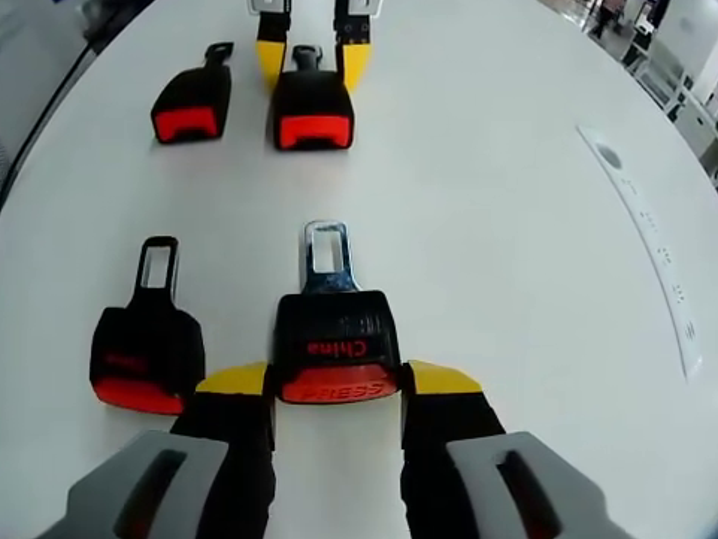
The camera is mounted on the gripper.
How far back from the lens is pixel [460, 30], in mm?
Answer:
347 millimetres
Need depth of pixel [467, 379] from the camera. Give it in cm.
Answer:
9.7 centimetres
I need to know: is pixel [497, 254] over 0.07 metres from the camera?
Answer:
yes
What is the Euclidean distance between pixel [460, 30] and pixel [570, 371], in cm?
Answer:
44.6 centimetres
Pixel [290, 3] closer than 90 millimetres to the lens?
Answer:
no
